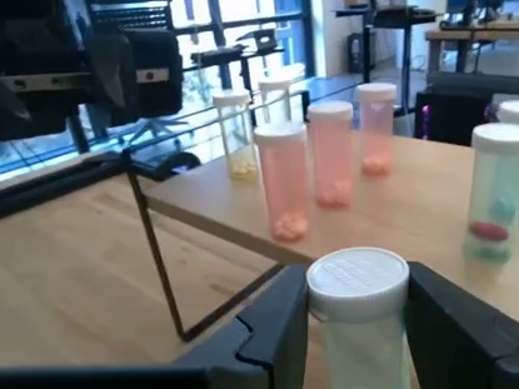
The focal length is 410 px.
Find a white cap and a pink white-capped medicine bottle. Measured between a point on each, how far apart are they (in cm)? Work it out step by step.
White cap: at (358, 278), depth ~ 9.6 cm
Pink white-capped medicine bottle: at (375, 93), depth ~ 27.0 cm
Difference across the image ~ 9.8 cm
Depth difference = 27.0 - 9.6 = 17.4 cm
Total distance = sqrt(difference across the image**2 + depth difference**2) = sqrt(9.8**2 + 17.4**2) = 20.0 cm
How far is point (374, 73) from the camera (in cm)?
454.1
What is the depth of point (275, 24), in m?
4.62
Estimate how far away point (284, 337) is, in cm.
6.8
